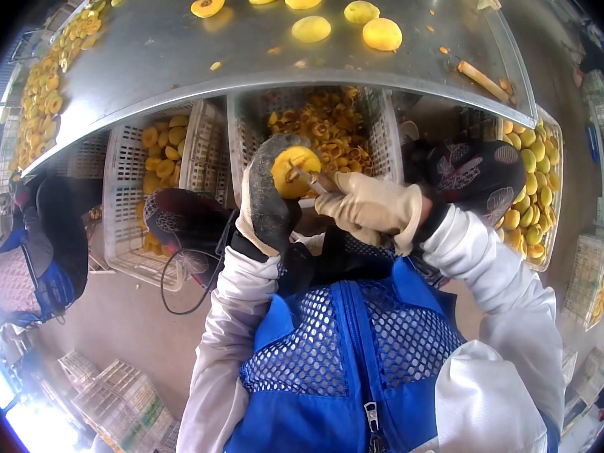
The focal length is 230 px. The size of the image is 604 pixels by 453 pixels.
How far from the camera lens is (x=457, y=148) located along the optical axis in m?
0.369

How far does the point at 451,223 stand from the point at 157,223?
458 millimetres

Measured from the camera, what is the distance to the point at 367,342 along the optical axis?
158 millimetres

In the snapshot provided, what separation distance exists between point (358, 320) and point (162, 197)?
400mm

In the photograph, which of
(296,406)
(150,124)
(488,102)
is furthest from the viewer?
(150,124)

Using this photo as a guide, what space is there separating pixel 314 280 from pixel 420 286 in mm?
128

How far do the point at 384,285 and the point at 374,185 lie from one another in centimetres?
11.1

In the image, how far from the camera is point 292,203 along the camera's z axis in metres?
0.307

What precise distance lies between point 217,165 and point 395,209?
0.585 m

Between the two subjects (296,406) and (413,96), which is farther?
(413,96)

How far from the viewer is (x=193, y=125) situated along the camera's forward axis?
0.474 metres

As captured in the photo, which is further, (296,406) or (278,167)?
(278,167)

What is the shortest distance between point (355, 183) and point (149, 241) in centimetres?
74.4

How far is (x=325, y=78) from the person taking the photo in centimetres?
26.5

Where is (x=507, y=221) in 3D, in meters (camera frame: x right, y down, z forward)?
(0.554, -0.019, 0.443)

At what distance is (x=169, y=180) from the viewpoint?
694mm

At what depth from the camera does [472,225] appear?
202mm

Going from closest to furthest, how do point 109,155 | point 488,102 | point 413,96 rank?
point 488,102, point 413,96, point 109,155

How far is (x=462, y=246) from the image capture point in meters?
0.202

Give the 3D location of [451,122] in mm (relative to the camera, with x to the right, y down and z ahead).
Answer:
(529, -380, 642)

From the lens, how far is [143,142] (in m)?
0.652

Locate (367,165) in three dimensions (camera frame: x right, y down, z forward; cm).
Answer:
(19.3, -18.2, 64.8)

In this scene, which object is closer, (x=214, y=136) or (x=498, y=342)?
(x=498, y=342)
